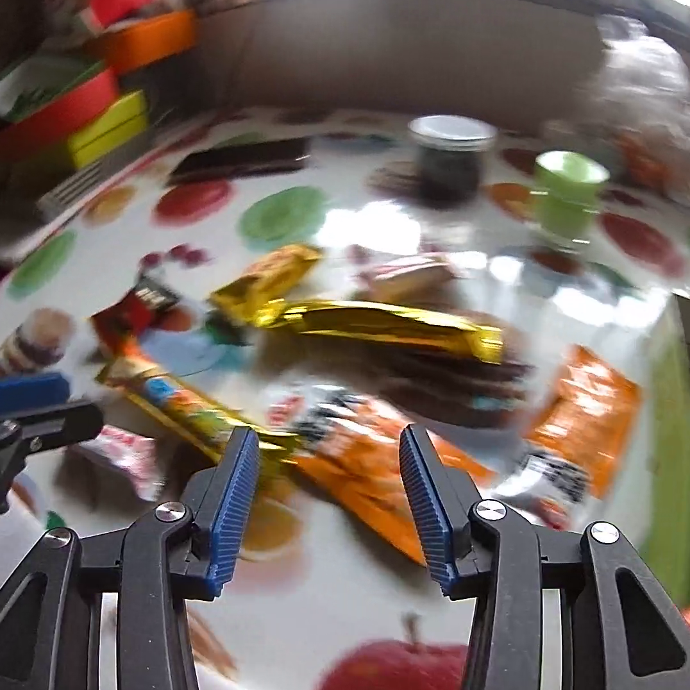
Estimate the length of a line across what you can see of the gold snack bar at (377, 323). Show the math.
Real size ≈ 14.2 cm
Edges: (263, 306), (503, 343)
Size in pixels = sqrt((503 - 263)^2 + (343 - 306)^2) = 243 px
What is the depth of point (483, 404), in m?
0.187
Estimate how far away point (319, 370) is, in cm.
21.1
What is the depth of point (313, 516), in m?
0.160
